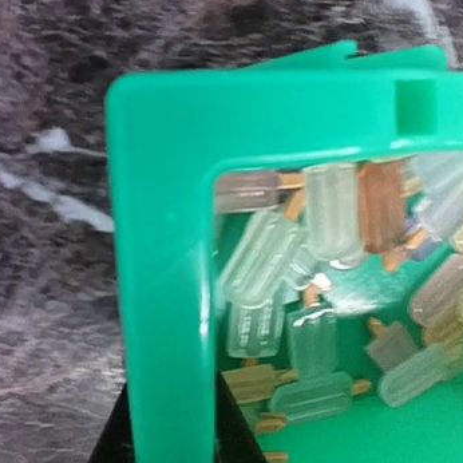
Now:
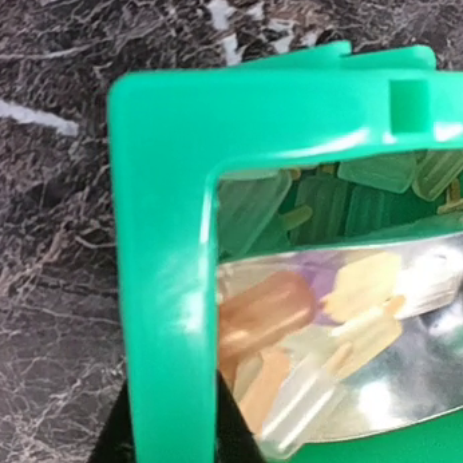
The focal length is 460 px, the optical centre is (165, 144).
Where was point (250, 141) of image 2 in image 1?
moved
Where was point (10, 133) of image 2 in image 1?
[83, 238]
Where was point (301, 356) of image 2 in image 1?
out of view
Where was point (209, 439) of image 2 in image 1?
on the gripper
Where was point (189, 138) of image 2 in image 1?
moved
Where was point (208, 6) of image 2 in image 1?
hidden
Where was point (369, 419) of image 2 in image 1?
out of view
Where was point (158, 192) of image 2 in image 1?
moved
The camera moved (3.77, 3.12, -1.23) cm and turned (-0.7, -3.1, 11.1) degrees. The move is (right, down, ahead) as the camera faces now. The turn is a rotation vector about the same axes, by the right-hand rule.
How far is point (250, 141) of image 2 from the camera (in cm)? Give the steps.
Match in image 1: it moved, so can't triangulate
Depth ≈ 4.7 cm
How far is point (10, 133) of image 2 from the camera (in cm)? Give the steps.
Match in image 1: (83, 238)
Lens distortion: too large to triangulate
Depth ≈ 13.7 cm
